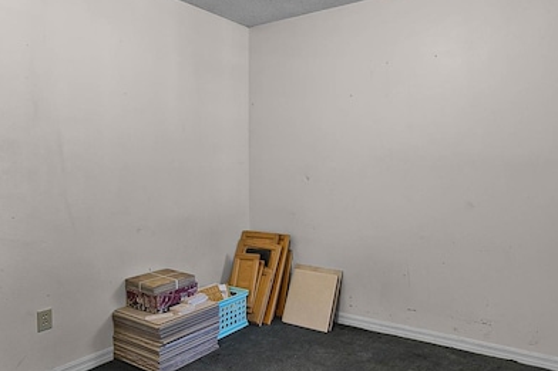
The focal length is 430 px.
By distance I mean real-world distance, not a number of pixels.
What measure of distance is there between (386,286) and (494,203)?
981mm

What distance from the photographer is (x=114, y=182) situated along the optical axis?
2.92m

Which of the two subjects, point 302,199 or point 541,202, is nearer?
point 541,202

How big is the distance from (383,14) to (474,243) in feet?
5.61

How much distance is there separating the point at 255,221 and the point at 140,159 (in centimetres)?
117

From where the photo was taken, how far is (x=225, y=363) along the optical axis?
2.77 metres

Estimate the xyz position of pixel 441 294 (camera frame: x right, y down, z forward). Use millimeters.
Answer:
(1098, 734, 2825)

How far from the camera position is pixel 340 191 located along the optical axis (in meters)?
3.31

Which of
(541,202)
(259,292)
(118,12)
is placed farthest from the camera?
(259,292)

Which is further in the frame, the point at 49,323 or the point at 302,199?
the point at 302,199

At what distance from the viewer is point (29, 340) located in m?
2.57

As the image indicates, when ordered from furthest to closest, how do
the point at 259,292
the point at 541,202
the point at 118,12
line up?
the point at 259,292 > the point at 118,12 > the point at 541,202

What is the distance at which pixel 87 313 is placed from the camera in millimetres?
2813

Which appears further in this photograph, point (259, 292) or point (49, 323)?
point (259, 292)

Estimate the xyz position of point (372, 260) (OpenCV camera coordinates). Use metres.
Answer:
(0.70, 0.55, 3.17)

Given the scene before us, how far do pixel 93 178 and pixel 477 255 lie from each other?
2.44 metres

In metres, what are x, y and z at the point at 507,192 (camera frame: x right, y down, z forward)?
(1.42, 0.04, 2.53)

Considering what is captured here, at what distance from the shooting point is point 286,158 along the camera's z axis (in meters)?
3.61

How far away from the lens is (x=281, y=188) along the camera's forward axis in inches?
144

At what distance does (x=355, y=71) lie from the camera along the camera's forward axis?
317 centimetres

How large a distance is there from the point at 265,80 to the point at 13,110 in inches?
72.6

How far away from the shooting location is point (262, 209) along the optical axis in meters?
3.80

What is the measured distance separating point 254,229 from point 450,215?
68.5 inches
